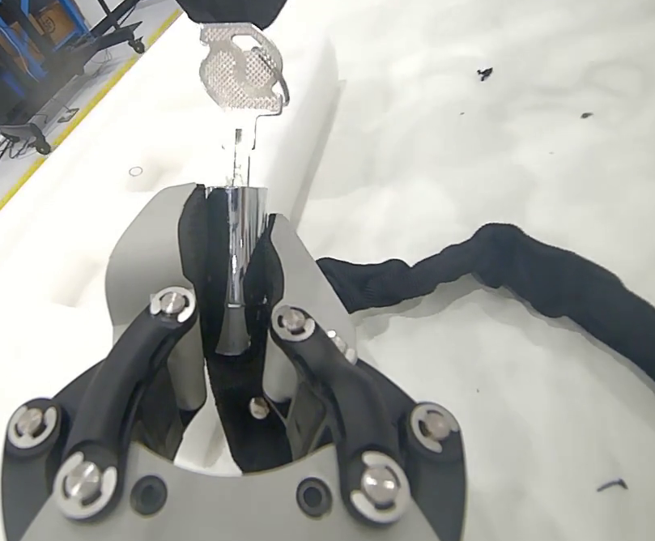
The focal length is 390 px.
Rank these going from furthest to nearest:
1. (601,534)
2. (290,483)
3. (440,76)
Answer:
(440,76) → (601,534) → (290,483)

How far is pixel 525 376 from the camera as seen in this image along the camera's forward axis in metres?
0.180

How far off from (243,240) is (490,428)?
12.6 centimetres

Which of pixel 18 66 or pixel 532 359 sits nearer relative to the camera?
pixel 532 359

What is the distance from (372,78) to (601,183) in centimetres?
18.1

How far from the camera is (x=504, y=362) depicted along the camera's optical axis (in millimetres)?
184

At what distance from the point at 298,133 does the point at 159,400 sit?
0.685 feet

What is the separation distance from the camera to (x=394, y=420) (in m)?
0.083

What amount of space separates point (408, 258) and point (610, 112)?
0.514ft

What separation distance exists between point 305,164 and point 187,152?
0.281ft

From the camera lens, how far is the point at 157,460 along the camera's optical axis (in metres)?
0.063

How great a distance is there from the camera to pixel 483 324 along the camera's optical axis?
0.194m

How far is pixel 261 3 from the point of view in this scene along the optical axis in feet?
0.396

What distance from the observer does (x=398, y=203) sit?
243 mm

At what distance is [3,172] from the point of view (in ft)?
5.580

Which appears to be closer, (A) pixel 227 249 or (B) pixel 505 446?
(A) pixel 227 249

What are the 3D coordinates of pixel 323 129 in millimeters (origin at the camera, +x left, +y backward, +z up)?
(2, -298, 109)

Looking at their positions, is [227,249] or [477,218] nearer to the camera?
[227,249]

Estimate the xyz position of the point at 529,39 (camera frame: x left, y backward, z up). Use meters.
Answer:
(-0.155, -0.310, 0.177)

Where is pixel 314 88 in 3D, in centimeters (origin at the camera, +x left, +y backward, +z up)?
(0.7, -27.2, 13.1)

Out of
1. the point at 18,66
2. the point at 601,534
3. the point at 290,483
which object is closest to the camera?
the point at 290,483

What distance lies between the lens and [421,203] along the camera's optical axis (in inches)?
9.46

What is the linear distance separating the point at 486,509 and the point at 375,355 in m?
0.067
